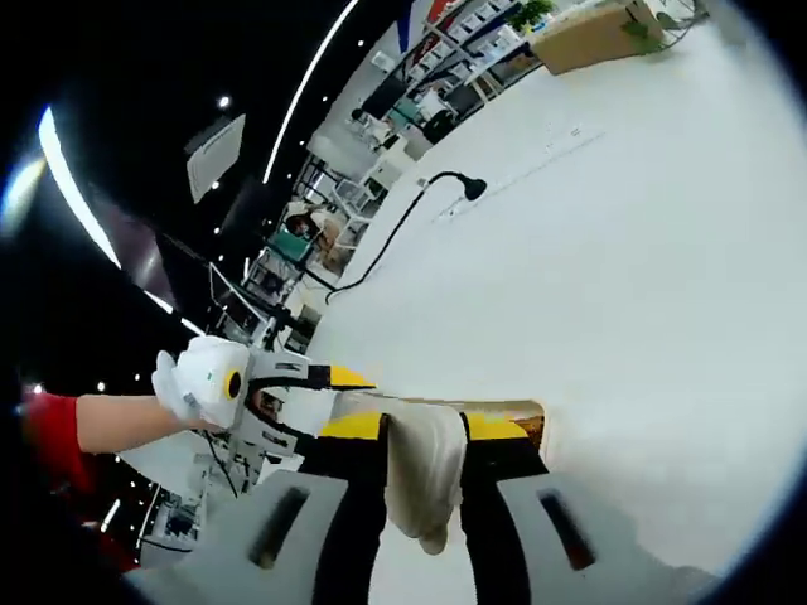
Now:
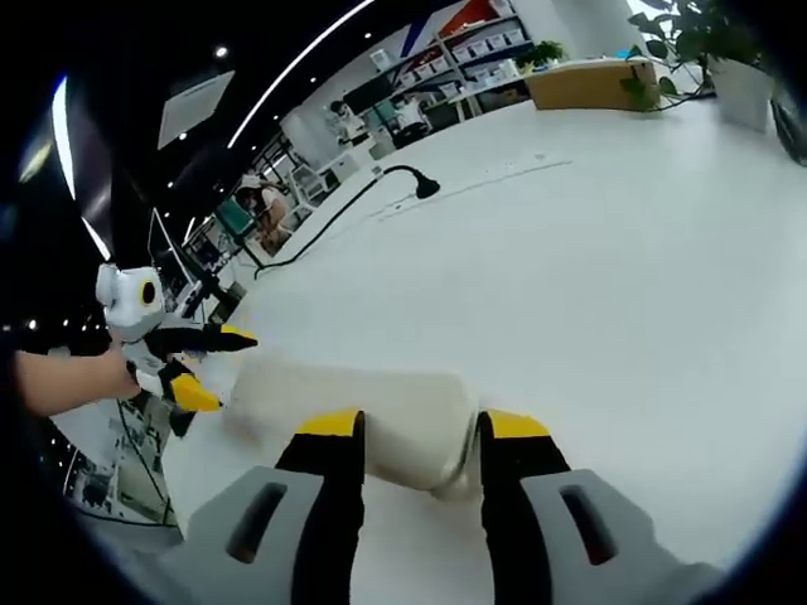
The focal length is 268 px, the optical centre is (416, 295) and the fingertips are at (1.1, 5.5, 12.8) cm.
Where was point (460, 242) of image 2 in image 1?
[522, 241]
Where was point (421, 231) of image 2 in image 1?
[479, 233]
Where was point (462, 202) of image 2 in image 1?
[511, 196]
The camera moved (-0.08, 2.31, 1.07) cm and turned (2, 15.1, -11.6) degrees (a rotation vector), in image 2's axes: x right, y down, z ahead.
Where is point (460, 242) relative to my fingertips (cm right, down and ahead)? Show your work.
In image 1: (522, 241)
Lens distortion: small
Corrected for the turn = (522, 241) rotated by (-2, -15.1, 11.6) degrees = (453, 268)
Parallax in y = 268 - 242 = 26 px
Pixels from centre = 268 - 295 = -27 px
Depth = (focal length * move down - pixels from centre * move ahead) / parallax = (268 * 2.31 - (-27) * 1.07) / 26 = (619.08 - (-28.89)) / 26 = 647.97 / 26 = 24.9 cm
Right of the camera: about 4.3 cm
Down from the camera: about -5.0 cm
From the fingertips = (right, down, depth) - fingertips = (4.3, -5.0, 24.9) - (1.1, 5.5, 12.8) = (3.2, -10.5, 12.1) cm
Between the fingers? no
